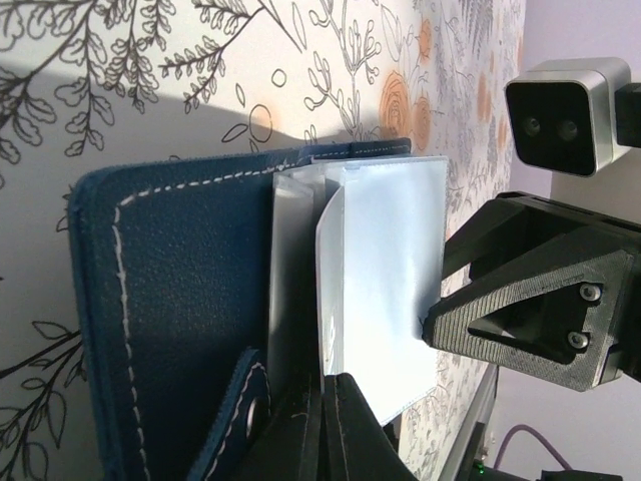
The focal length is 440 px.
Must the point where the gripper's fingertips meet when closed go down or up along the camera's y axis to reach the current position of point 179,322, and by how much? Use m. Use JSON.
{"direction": "up", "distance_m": 0.019}

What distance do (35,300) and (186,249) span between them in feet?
0.08

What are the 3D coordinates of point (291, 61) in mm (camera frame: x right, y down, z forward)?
(-7, -46, 111)

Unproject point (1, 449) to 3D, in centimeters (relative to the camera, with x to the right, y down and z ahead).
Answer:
(-4.4, 2.9, 5.9)

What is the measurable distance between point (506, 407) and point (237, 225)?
77.2 cm

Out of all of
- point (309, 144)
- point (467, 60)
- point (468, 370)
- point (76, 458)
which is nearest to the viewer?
point (76, 458)

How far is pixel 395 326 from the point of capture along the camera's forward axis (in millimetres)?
156

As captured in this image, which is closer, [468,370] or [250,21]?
[250,21]

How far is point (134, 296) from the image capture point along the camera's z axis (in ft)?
0.23

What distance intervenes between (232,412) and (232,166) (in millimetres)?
47

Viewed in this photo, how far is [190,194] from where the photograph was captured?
0.261ft

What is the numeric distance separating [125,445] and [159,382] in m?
0.01

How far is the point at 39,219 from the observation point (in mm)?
60

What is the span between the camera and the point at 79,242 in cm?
6.1

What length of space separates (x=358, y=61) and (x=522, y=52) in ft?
1.88

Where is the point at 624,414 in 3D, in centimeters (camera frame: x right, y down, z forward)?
(45.4, 26.0, 64.7)

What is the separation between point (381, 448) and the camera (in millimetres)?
61

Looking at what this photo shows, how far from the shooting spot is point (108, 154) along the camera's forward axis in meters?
0.07

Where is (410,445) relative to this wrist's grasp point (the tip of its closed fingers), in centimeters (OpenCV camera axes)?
(5.3, 9.0, 16.7)

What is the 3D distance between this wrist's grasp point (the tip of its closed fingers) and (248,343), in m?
0.02

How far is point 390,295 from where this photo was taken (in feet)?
0.49

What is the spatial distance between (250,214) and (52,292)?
1.68 inches

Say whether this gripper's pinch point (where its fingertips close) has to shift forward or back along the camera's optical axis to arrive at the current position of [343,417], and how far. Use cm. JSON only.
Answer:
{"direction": "back", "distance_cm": 2.5}

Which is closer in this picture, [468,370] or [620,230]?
[620,230]

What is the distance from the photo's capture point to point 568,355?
175 mm

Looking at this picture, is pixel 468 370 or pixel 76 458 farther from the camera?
pixel 468 370

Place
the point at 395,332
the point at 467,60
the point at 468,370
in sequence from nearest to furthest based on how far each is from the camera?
the point at 395,332, the point at 467,60, the point at 468,370
